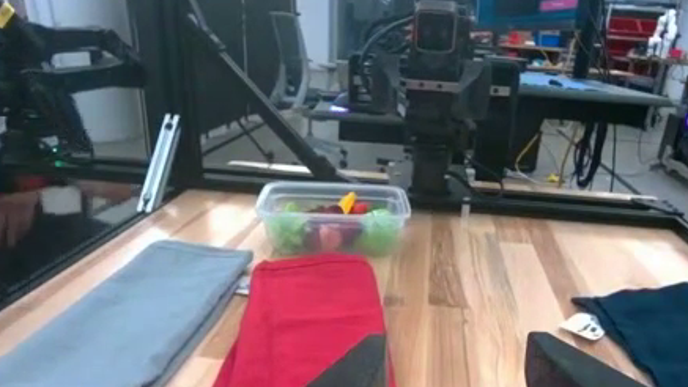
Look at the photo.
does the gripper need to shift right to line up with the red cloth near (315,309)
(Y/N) N
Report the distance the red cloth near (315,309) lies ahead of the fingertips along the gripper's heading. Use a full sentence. Along the gripper's pointing direction, the red cloth near (315,309) lies ahead of the fingertips by 12.2 inches.
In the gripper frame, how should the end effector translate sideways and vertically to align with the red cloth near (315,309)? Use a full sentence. The in-plane displacement from the gripper axis to the red cloth near (315,309) amounts to 3.7 inches to the left and 5.5 inches down.
